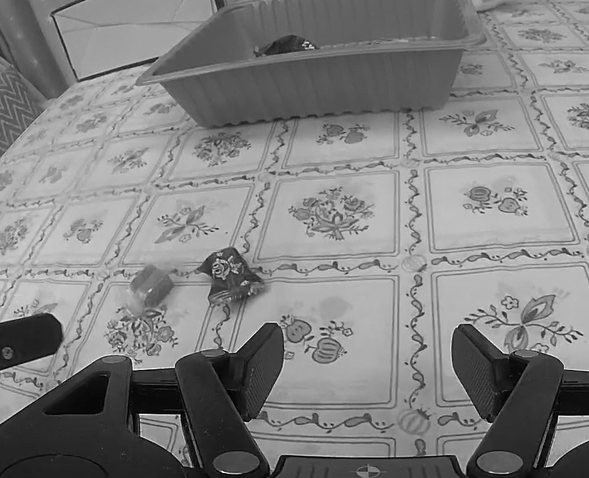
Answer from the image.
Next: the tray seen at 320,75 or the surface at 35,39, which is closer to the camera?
The tray seen at 320,75.
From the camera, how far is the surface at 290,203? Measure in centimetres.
29.1 centimeters.
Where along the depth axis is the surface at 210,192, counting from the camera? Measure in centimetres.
32.4 centimeters.
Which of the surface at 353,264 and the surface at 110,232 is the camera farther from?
The surface at 110,232.
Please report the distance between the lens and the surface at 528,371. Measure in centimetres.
7.8 centimeters.
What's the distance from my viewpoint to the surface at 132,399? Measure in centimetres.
8.0 centimeters.
